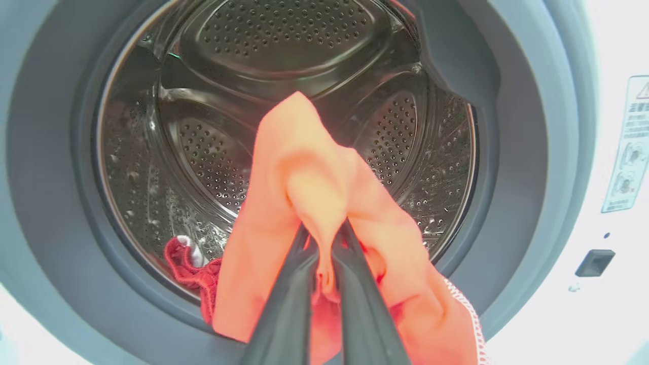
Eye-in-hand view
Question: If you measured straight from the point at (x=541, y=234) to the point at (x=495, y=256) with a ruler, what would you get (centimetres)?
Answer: About 4.2 centimetres

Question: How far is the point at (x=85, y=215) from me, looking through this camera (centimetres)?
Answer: About 16.6 centimetres

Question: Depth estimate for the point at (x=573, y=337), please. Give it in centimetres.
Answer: About 16.6 centimetres

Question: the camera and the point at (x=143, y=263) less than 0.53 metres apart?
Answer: Yes

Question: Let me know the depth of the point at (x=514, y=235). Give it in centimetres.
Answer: About 14.9 centimetres

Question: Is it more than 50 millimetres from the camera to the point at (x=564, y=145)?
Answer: Yes

